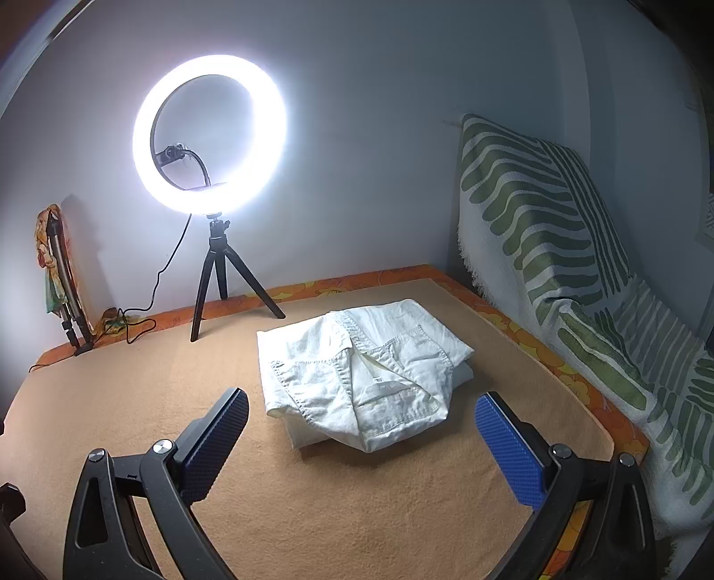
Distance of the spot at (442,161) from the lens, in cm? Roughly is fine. I'd say 57 centimetres.
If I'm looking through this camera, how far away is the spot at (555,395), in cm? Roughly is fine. Close to 29 centimetres.
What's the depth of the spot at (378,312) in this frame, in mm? The spot at (378,312) sits about 405 millimetres away.
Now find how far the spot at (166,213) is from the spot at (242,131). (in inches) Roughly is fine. Close to 9 inches.
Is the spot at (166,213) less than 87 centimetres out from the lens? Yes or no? Yes.
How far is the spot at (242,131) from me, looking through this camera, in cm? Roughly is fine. That's 37 centimetres.
